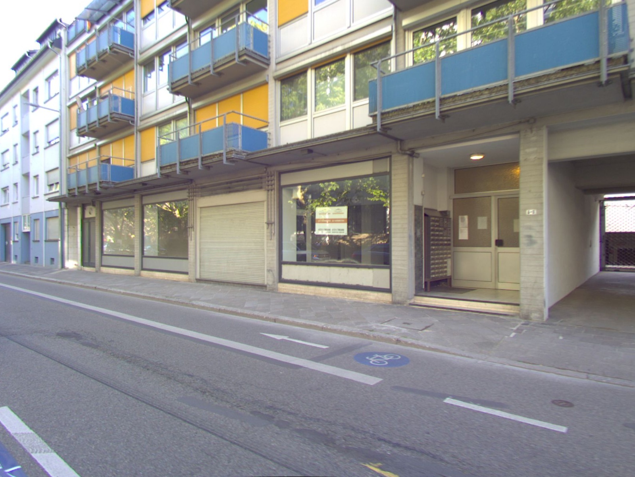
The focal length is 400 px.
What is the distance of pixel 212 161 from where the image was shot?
1081 centimetres

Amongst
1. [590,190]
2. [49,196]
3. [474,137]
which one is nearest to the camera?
[474,137]

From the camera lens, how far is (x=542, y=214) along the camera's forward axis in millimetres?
7141

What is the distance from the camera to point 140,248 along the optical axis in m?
16.2

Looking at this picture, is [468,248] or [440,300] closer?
[440,300]

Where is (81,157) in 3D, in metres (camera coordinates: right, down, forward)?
(-12.43, -4.17, 20.18)

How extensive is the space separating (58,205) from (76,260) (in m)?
3.40

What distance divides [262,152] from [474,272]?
6.21 meters

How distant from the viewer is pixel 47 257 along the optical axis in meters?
23.1

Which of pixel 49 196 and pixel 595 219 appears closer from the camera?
pixel 595 219

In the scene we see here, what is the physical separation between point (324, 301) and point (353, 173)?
3.11 m

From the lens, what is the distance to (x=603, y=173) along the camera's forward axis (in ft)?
35.9

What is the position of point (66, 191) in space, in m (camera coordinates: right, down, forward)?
(-13.93, -2.51, 21.23)

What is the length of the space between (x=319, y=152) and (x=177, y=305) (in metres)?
5.22

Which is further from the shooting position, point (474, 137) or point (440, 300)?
point (440, 300)

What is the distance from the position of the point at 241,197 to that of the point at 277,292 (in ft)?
10.4

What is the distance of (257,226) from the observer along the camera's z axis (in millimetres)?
11845

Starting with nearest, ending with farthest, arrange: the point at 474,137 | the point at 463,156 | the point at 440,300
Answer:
the point at 474,137, the point at 440,300, the point at 463,156

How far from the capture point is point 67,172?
21289 mm

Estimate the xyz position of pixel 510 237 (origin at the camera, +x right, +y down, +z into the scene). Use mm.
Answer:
(4629, -29, 9821)

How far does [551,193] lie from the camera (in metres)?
7.38

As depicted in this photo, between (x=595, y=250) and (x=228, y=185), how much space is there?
45.6 ft

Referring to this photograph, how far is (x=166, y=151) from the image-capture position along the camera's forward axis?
40.8 ft
